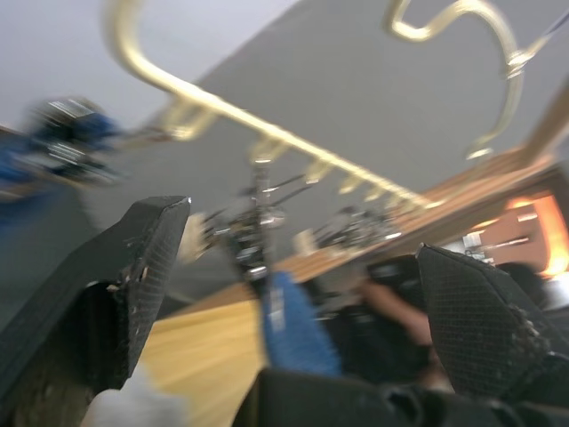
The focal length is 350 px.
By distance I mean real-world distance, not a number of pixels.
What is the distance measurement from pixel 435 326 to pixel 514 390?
0.032 meters

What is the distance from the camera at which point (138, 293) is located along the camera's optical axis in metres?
0.066

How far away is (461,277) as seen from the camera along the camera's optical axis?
0.277ft

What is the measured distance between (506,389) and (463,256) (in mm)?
35

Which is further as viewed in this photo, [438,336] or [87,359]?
[438,336]

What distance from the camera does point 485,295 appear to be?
7.5cm

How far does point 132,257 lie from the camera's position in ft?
0.214

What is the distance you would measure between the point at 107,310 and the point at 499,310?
0.248 ft

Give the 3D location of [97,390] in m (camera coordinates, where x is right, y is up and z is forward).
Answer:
(-0.036, -0.034, 0.066)

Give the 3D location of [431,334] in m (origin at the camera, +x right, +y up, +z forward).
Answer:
(0.042, -0.034, 0.098)

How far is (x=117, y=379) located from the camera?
2.65 inches

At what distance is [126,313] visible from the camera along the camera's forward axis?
0.206ft

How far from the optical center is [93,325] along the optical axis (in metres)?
0.062

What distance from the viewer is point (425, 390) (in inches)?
1.86

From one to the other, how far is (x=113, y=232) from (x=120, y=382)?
0.030 m

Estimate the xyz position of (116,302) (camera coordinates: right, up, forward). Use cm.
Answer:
(-3.0, -1.6, 6.1)

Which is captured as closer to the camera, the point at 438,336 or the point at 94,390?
the point at 94,390

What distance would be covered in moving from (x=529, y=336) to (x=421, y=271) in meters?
0.047

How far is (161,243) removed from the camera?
3.05 inches
